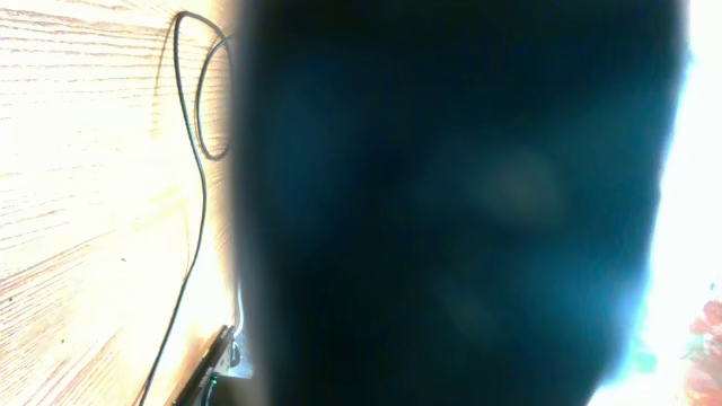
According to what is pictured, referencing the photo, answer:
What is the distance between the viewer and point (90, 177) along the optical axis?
0.29 metres

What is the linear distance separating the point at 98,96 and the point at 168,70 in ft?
0.37

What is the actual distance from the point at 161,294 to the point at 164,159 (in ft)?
0.53

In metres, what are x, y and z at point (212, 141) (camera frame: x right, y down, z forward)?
(-0.214, -0.090, 0.525)

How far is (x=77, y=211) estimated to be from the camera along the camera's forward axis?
0.28 m

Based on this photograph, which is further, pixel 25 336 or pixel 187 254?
pixel 187 254

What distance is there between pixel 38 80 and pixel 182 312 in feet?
1.14

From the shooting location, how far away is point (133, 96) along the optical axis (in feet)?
1.09

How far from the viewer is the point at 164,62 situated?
37.4 cm

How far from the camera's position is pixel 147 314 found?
0.41 metres

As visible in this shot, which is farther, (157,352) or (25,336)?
(157,352)

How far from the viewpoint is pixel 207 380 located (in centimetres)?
56.0

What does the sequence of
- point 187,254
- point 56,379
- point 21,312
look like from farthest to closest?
point 187,254
point 56,379
point 21,312

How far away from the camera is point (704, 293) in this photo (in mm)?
1233

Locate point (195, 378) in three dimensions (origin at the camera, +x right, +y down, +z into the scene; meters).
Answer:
(-0.254, 0.265, 0.555)

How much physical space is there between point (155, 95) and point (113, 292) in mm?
196

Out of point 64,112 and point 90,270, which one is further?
point 90,270

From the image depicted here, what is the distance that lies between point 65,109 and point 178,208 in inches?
8.01

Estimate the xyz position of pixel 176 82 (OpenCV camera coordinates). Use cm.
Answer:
(-20.6, -13.5, 40.5)

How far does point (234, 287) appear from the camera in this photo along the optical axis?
72.5cm

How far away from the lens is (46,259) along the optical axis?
0.26 m

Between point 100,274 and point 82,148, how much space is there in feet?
0.37

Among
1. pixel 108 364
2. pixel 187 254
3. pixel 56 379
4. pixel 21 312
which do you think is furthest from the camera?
pixel 187 254
